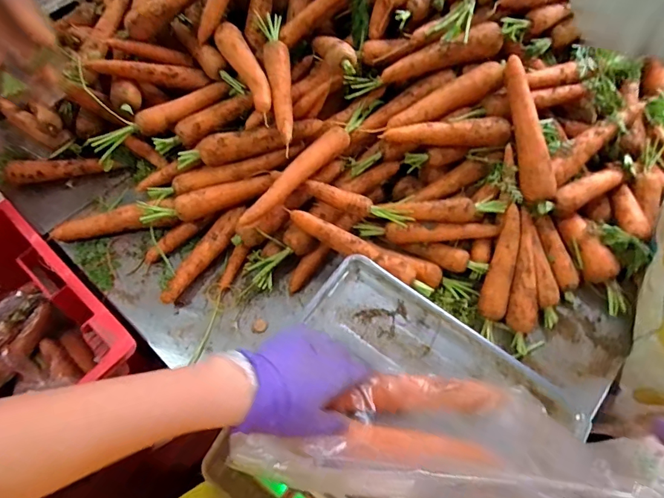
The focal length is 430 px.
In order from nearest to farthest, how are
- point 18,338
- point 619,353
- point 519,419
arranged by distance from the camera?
point 519,419 → point 619,353 → point 18,338

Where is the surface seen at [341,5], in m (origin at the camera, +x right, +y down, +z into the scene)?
(0.017, -0.407, 0.711)

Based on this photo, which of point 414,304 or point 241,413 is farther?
point 414,304

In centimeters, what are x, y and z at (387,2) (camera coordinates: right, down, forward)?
(8.5, -37.9, 65.6)

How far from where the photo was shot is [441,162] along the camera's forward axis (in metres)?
0.663

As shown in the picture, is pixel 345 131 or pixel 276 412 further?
pixel 345 131

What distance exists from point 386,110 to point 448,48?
128 mm

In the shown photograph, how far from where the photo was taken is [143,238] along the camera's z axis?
681 millimetres

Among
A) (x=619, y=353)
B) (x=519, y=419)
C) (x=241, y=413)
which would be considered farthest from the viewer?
(x=619, y=353)

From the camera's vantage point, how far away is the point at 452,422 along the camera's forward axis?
1.356 ft

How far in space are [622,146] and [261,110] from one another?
0.573 meters

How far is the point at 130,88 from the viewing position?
2.290ft

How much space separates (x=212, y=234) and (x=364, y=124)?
29.1cm

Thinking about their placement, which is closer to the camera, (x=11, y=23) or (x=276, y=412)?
(x=276, y=412)

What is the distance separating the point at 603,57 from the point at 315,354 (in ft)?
2.280

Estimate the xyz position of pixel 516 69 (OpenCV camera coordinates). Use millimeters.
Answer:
(271, -264, 625)

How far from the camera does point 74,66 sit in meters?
0.668

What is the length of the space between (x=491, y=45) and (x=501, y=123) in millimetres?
122

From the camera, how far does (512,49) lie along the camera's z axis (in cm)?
66.2

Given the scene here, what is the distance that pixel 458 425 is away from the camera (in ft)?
1.347

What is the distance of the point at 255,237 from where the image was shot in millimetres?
642

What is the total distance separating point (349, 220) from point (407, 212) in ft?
0.321

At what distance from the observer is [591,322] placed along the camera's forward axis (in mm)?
649
